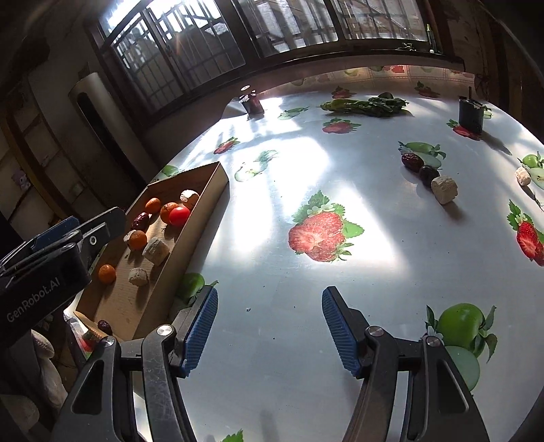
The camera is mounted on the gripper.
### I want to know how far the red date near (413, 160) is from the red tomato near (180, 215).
Around 31.5 cm, point to point.

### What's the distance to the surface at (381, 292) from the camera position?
Depth: 14.0 cm.

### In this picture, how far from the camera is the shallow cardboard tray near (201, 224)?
About 26.2 cm.

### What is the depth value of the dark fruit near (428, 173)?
Estimated at 17.4 cm.

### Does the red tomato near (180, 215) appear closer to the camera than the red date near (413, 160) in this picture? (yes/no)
No.

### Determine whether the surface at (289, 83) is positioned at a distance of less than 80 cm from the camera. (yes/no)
Yes.

